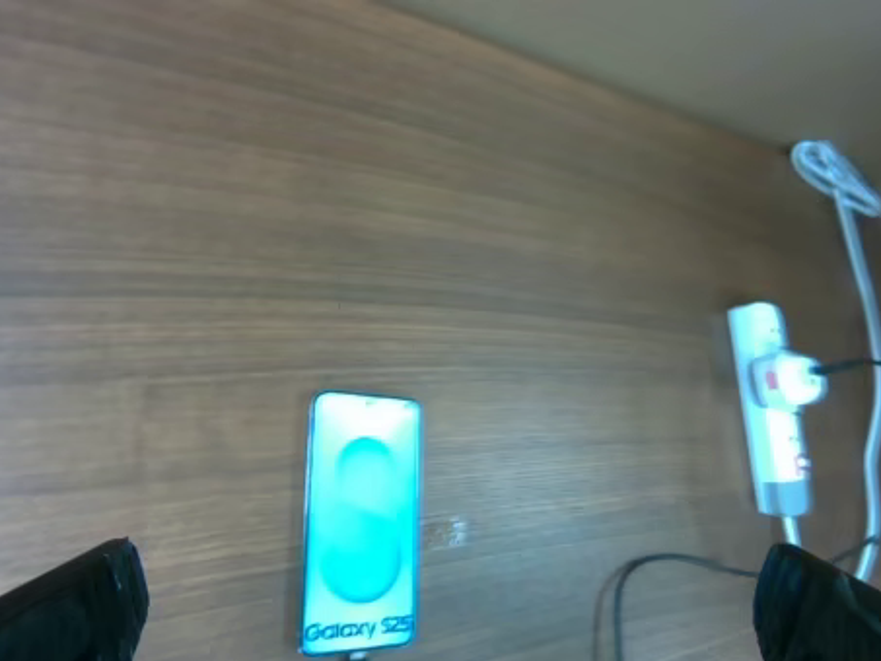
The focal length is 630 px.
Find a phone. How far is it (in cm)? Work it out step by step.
Location: (362, 498)
Edge pixels: (357, 650), (368, 396)
Span in pixels = sqrt((368 - 357)**2 + (650 - 396)**2) = 254 px
True span ~ 14.4 cm
Depth = focal length * true span / span in pixels = 630 * 14.4 / 254 = 35.7 cm
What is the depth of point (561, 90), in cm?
55.5
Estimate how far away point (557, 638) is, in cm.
43.6
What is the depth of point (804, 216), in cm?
76.0
